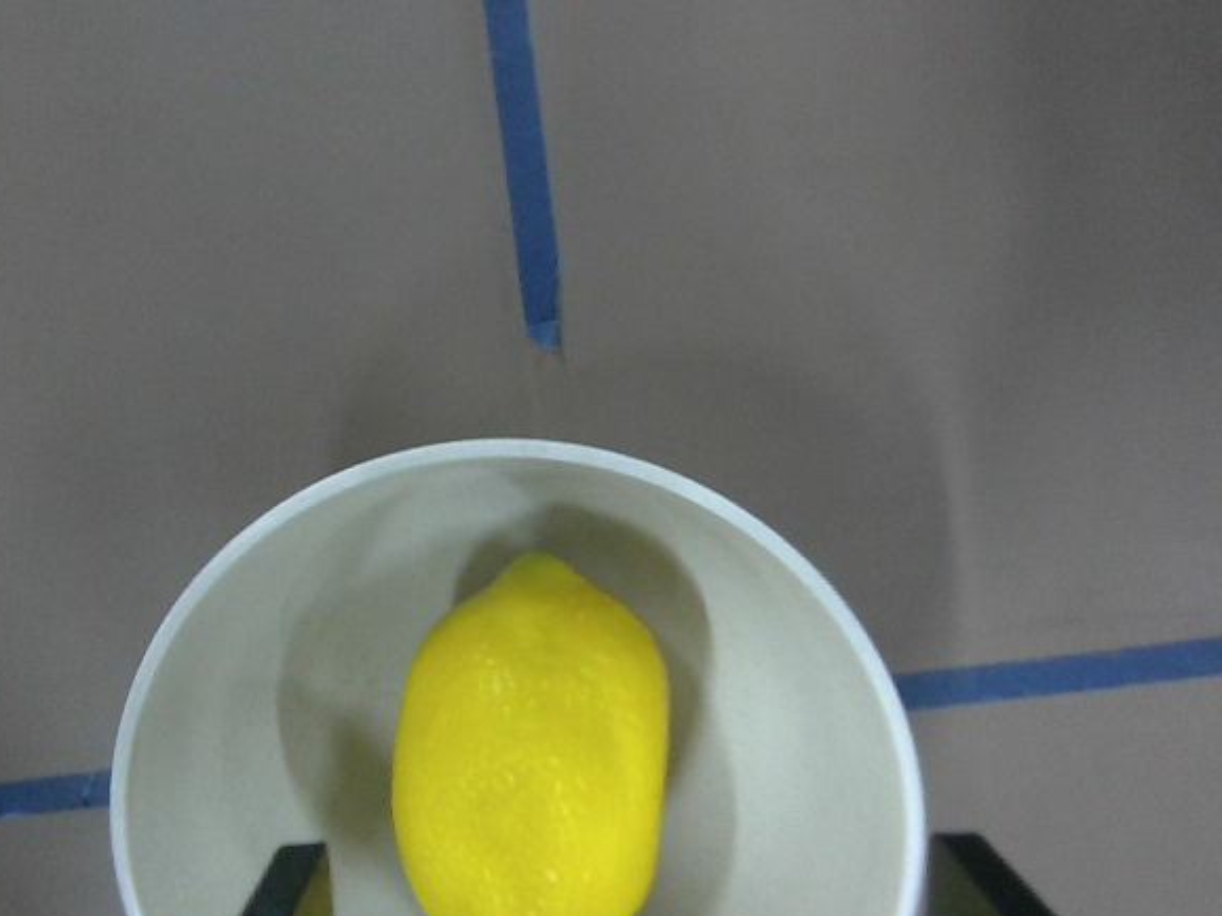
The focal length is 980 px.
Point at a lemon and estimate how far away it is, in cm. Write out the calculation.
Location: (530, 792)
Edges: (393, 753), (665, 787)
Apparent size = sqrt((665 - 393)**2 + (787 - 753)**2) = 274 px
True size ~ 5.7 cm
Depth = focal length * true size / apparent size = 980 * 5.7 / 274 = 20.4 cm
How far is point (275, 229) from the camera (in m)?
0.24
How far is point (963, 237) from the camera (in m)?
0.23
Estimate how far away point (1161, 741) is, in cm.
24.5
